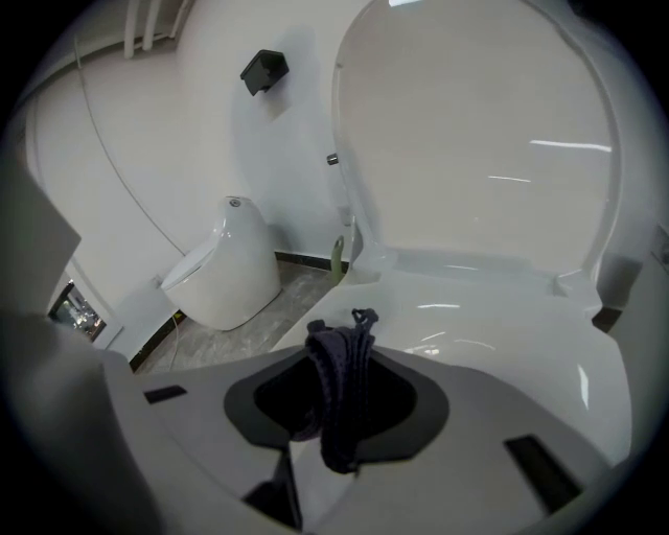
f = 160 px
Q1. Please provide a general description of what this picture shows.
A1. The picture is a wide-angle view of a white-walled restroom in which a gripper holds a dark, bunched cloth in front of a toilet with its lid raised, while another white toilet stands in the background.

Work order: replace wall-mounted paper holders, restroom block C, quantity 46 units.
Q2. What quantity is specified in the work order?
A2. 46 units.

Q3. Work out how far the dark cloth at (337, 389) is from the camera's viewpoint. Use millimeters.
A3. 83mm

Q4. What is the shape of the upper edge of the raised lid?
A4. The upper edge of the raised lid is rounded.

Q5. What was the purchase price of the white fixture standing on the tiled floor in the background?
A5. The price of that fixture cannot be determined from the photograph.

